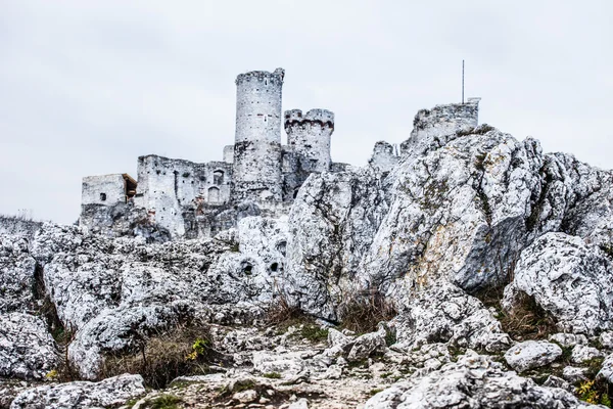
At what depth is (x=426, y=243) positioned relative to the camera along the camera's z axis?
833cm

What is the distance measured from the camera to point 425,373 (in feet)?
18.3

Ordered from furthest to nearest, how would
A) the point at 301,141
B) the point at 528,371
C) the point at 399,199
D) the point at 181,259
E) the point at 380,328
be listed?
the point at 301,141
the point at 181,259
the point at 399,199
the point at 380,328
the point at 528,371

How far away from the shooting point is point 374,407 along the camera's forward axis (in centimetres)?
437

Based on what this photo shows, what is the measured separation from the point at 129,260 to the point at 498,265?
6126 mm

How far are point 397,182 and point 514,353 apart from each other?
3.71 metres

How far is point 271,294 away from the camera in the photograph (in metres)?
10.9

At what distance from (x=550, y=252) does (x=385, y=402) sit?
10.7ft

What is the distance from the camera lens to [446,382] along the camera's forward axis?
4121 millimetres

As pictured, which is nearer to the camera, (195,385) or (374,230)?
(195,385)

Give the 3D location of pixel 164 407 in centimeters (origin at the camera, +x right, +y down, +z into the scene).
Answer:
(-104, 150, 507)

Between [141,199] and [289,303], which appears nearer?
[289,303]

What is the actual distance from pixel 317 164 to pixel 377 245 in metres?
29.4

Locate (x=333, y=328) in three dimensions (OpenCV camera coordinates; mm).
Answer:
(329, 1510, 8359)

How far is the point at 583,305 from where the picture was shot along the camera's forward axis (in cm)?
638

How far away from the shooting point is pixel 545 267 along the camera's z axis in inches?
267

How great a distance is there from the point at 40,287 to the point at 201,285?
2547 millimetres

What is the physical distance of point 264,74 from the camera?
35.7m

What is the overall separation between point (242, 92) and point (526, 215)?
28.7 meters

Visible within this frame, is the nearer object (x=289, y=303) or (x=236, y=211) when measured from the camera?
(x=289, y=303)

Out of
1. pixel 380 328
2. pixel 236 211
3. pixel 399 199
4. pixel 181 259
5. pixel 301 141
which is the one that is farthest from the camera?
pixel 301 141

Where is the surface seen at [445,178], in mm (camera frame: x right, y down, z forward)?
(1758, -328, 8664)

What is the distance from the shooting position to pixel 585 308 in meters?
6.36
